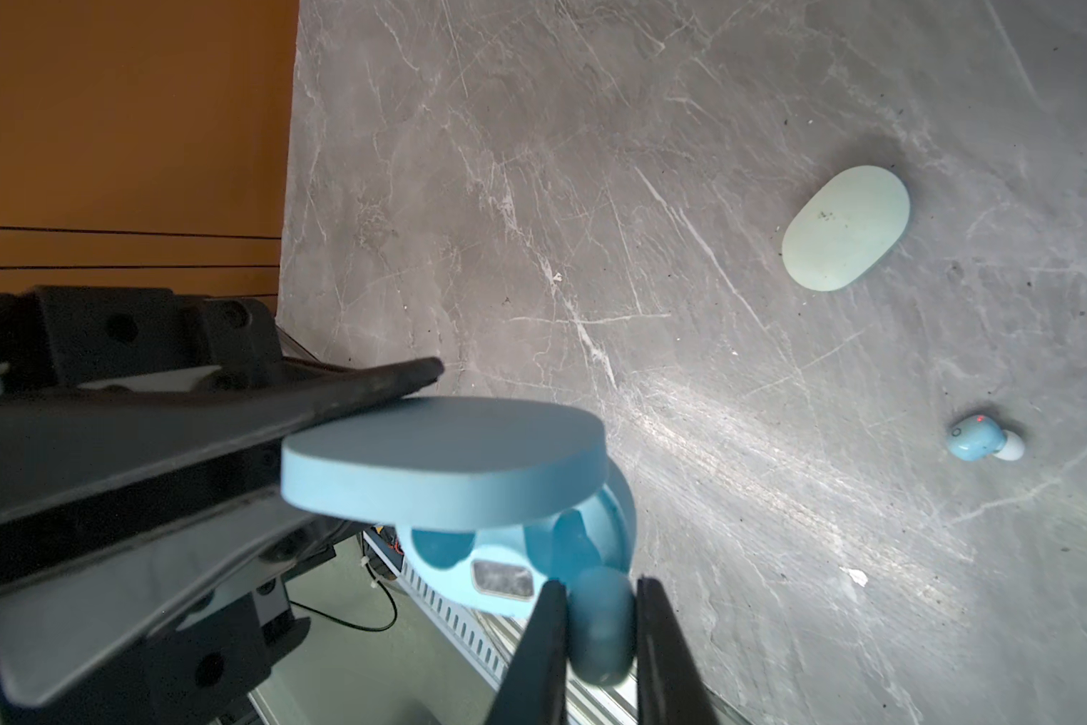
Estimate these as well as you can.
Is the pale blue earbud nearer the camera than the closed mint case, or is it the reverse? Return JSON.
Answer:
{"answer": "pale blue earbud"}
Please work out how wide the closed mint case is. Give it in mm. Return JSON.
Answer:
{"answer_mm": 40}
